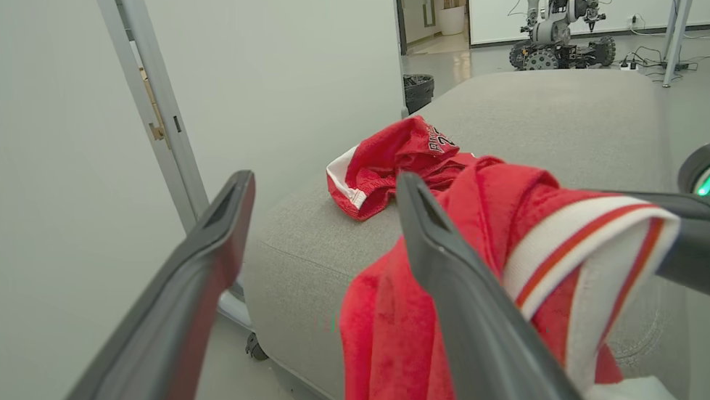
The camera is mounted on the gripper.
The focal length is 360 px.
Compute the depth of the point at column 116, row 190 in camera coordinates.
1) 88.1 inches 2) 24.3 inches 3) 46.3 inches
2)
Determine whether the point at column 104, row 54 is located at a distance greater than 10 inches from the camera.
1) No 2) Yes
2)
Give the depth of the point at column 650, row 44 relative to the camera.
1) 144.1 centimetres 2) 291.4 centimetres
2)
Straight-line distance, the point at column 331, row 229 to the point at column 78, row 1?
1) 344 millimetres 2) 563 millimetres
2)
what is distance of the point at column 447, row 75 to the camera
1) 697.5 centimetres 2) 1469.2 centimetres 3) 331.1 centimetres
3)
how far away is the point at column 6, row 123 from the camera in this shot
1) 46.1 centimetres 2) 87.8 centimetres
1)
